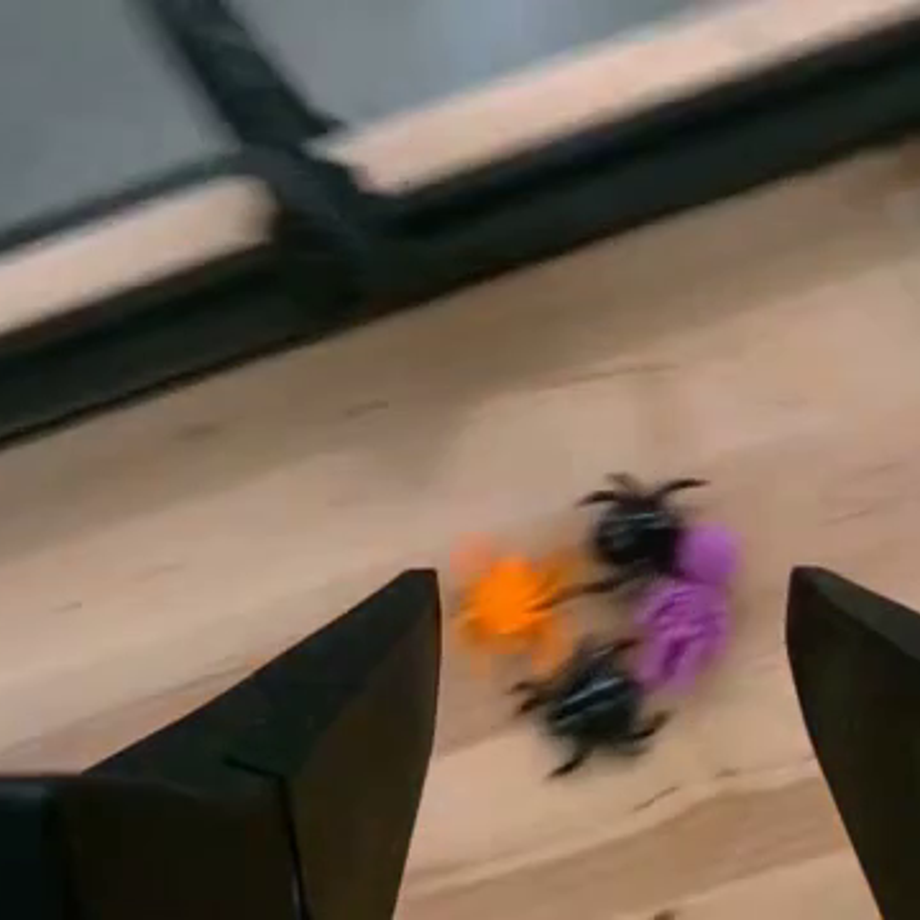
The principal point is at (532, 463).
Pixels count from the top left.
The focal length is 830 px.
What is the position of the purple skeleton in m, measured from the camera along the axes x right, y forward, z up?
=> (0.028, 0.172, -0.034)
